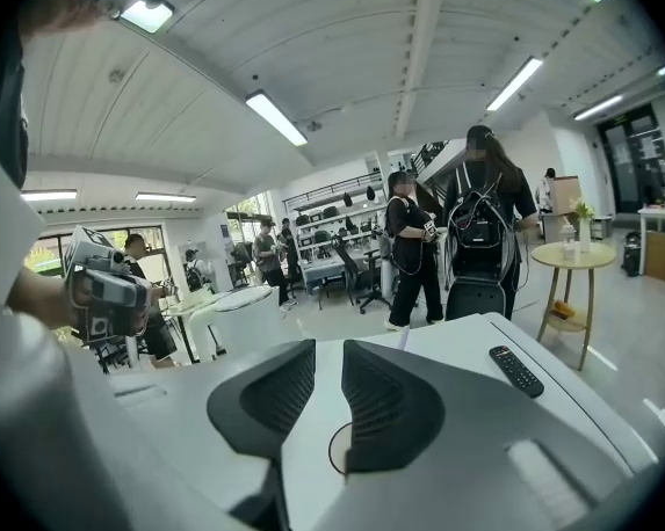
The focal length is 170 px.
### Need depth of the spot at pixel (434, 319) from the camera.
Maybe 158.4 cm.

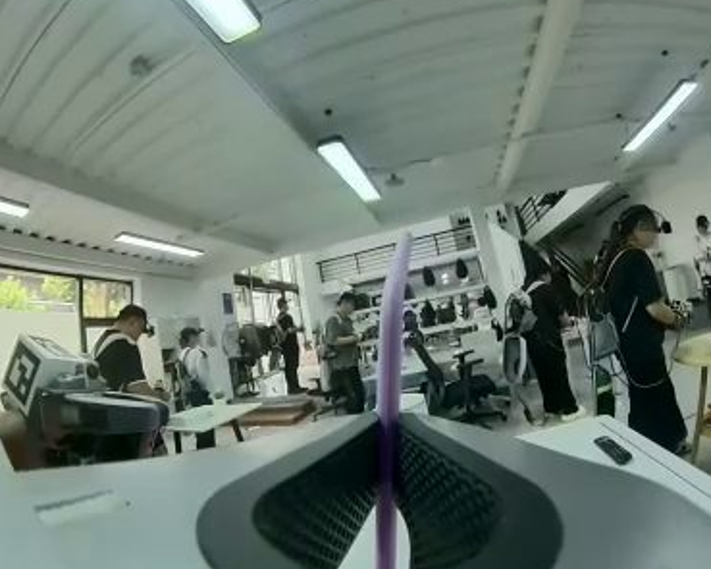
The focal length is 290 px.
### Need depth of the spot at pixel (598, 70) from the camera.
Maybe 160.0 cm.

